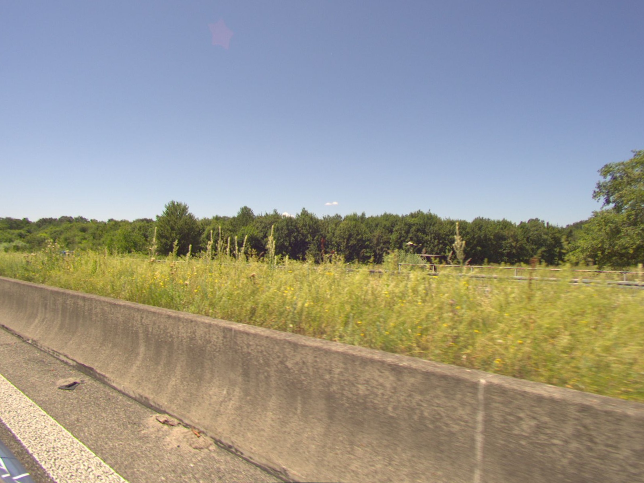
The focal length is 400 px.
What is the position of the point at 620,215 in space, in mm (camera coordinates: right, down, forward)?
(25752, -2176, 35704)

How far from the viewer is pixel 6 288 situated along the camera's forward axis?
7.62 m

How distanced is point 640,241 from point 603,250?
8875 mm

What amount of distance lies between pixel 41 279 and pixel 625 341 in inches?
327

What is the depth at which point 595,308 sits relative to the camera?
106 inches

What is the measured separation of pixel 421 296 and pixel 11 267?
1003 cm

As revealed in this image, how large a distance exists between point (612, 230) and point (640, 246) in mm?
9061

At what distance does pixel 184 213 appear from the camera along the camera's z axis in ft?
251

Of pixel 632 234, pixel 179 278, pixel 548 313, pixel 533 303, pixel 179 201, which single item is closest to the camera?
pixel 548 313

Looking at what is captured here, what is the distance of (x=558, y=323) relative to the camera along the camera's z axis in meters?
2.78

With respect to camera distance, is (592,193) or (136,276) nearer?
(136,276)

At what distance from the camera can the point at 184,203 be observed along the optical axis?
253 feet

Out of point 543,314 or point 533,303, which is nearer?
point 543,314

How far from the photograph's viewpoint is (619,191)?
37256 millimetres

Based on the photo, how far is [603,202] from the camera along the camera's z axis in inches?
1528

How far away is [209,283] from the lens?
758 cm

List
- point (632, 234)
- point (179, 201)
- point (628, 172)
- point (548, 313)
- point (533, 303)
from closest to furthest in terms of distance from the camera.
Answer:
point (548, 313) < point (533, 303) < point (632, 234) < point (628, 172) < point (179, 201)

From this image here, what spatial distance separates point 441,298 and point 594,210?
150ft

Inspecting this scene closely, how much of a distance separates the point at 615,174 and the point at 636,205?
16.1ft

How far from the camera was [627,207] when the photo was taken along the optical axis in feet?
122

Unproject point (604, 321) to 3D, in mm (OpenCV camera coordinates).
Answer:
(1965, 543, 2880)

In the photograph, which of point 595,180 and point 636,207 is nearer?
point 636,207

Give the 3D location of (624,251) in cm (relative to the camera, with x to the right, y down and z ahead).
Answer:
(2862, 89, 3918)
